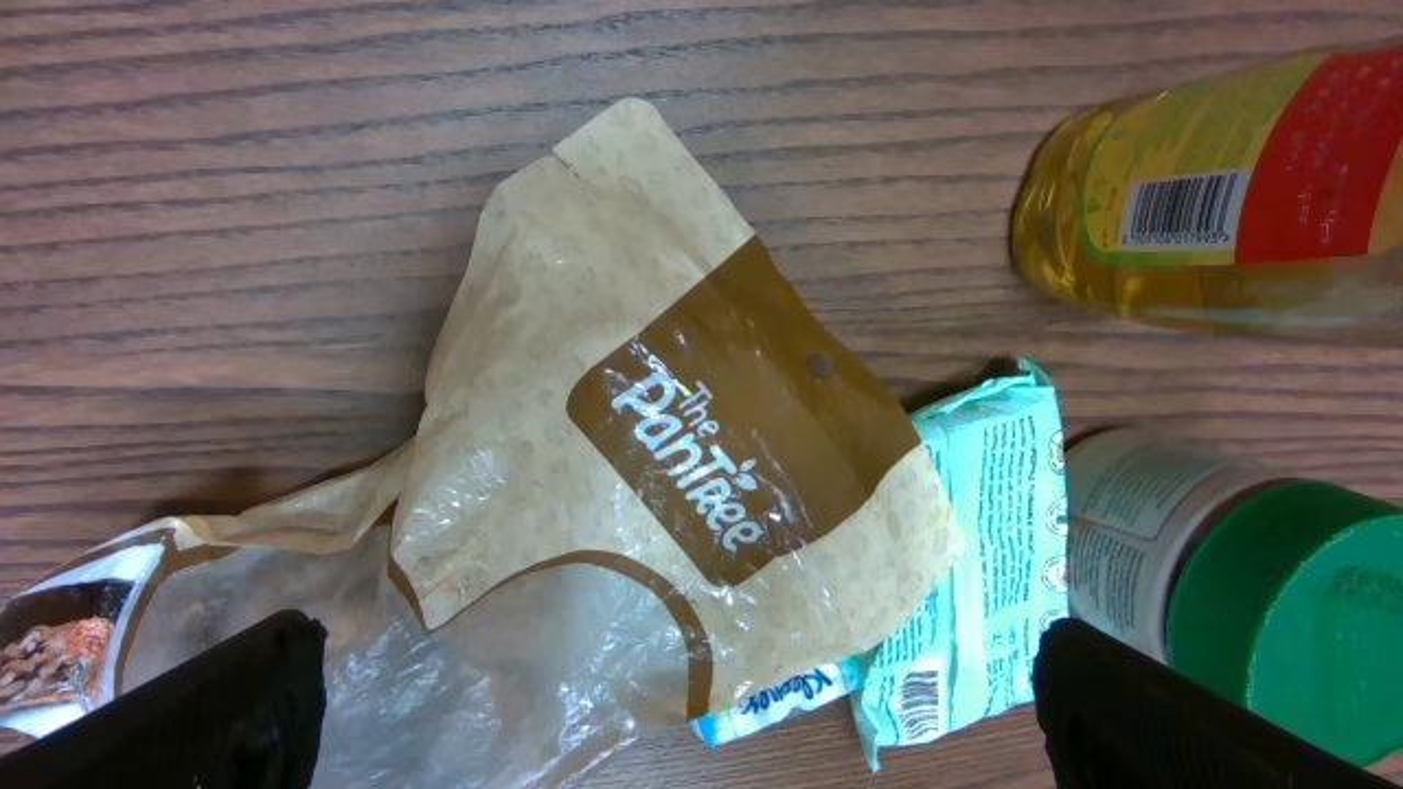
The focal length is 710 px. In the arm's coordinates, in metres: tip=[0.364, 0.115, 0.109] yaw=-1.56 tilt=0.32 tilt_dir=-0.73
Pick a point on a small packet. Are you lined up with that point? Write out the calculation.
Small packet: at (948, 671)
Spot straight below the gripper: (631, 489)
Gap right in the image ~ 0.098 m
Gap up in the image ~ -0.073 m
Image right, in the arm's axes = (cos(yaw), sin(yaw)) = (cos(-1.56), sin(-1.56)) = (0.011, -1.000)
Image up, in the arm's axes = (-sin(yaw), cos(yaw)) = (1.000, 0.011)
Move = gap right * image right + gap up * image up = 0.098 * (0.011, -1.000) + (-0.073) * (1.000, 0.011) = (-0.072, -0.099) m
Target = tip + move = (0.364, 0.115) + (-0.072, -0.099) = (0.292, 0.016) m
Distance to move = sqrt((-0.072)**2 + (-0.099)**2) = 0.122 m
Lined up (within 0.02 m)? 0.122 >= 0.02, so no
